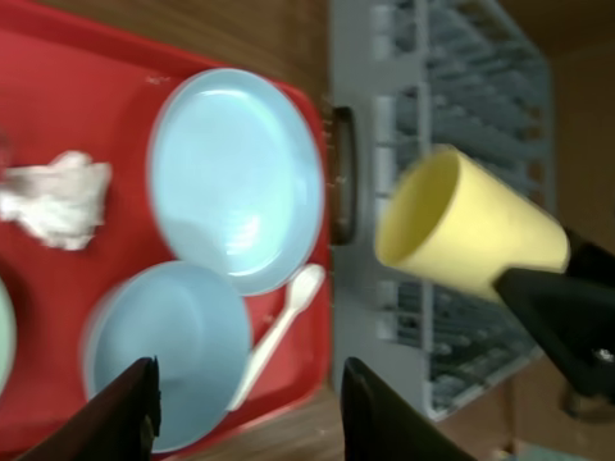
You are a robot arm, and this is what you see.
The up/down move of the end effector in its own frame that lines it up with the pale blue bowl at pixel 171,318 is 12 cm down.
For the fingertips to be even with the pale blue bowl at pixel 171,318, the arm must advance 18 cm.
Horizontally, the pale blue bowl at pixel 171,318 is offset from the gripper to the left.
